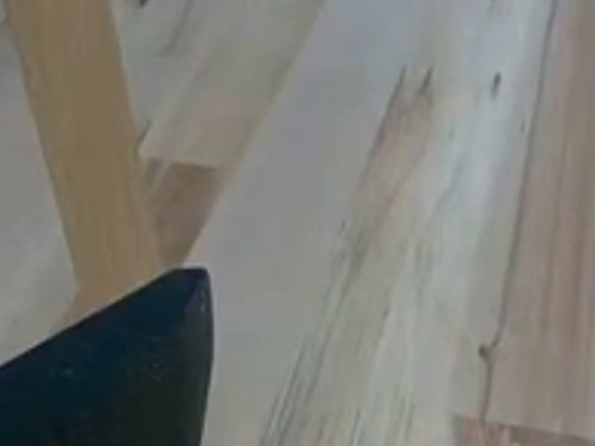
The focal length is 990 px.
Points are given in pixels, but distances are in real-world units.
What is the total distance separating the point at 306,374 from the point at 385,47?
17.2 centimetres

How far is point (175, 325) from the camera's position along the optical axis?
0.10 meters

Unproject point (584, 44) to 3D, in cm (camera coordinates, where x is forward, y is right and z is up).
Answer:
(40.3, 12.1, 7.5)

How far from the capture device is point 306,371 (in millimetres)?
288

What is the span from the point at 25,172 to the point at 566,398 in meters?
0.20

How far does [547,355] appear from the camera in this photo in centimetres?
28.6

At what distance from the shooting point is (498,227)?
0.33m

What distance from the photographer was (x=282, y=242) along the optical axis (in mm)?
327

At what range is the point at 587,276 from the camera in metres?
0.31

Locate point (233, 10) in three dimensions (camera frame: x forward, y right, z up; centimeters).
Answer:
(43.8, -2.8, 9.5)

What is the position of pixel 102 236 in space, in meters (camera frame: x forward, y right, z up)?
(0.207, -0.039, -0.002)

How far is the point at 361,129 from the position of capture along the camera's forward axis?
369 mm

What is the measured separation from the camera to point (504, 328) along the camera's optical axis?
0.29 meters

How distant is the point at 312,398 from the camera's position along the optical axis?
0.921 feet

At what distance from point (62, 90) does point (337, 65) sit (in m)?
0.23

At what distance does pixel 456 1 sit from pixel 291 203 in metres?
0.15
